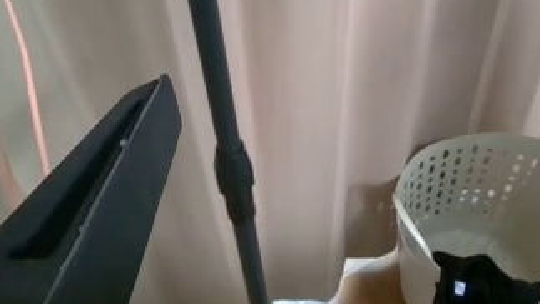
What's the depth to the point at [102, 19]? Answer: About 58.2 centimetres.
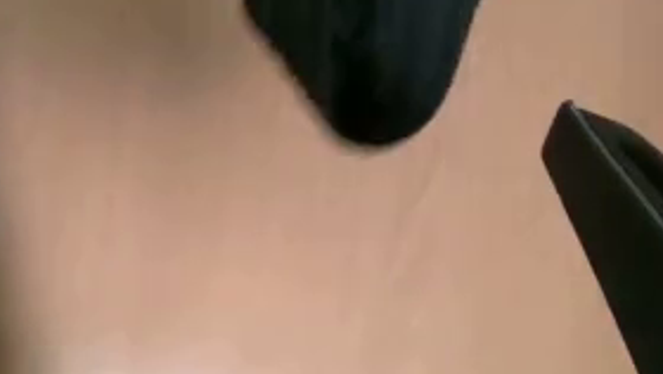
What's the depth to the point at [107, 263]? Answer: About 68.2 centimetres.
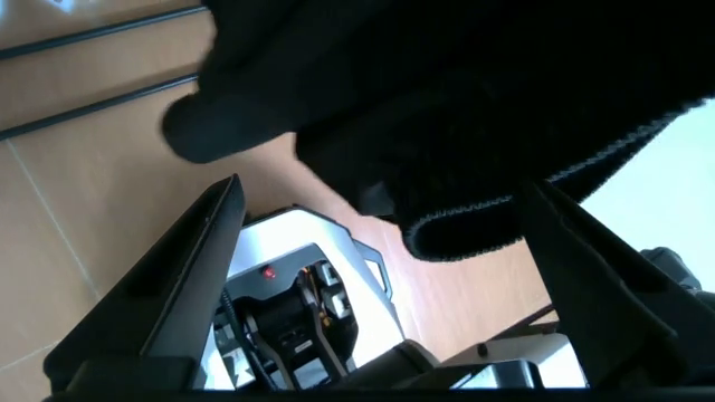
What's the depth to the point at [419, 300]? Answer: About 139.2 centimetres.
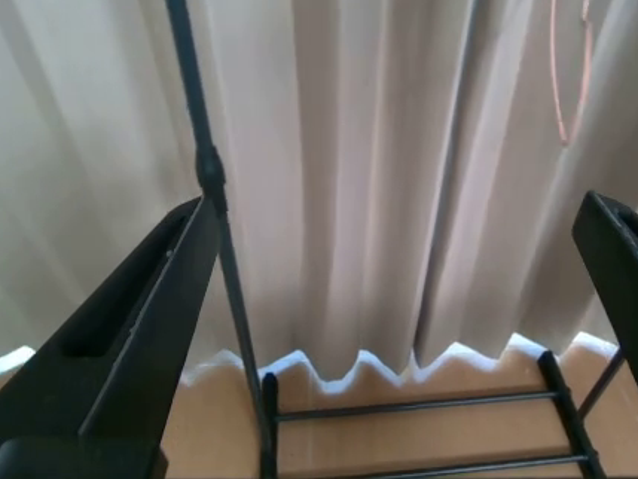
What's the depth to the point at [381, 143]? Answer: About 88.4 centimetres.
